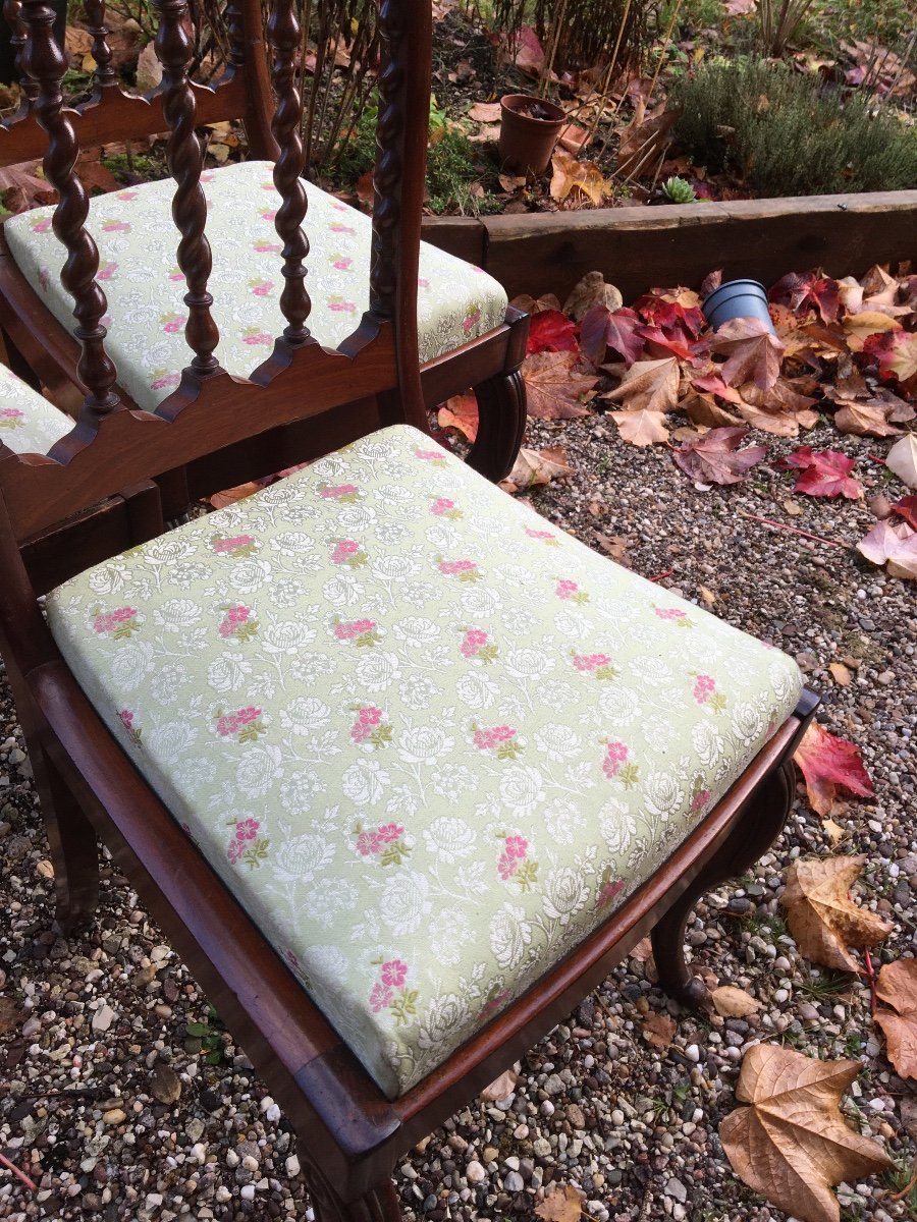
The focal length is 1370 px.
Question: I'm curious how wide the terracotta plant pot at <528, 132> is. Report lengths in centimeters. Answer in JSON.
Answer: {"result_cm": 11.4}

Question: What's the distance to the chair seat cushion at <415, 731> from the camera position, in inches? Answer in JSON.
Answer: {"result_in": 34.8}

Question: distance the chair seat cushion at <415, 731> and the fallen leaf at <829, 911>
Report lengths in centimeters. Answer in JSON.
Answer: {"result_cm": 54.3}

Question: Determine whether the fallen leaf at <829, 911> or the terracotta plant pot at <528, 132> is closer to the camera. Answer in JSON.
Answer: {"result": "fallen leaf"}

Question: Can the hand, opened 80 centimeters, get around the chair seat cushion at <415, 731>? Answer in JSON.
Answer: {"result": true}

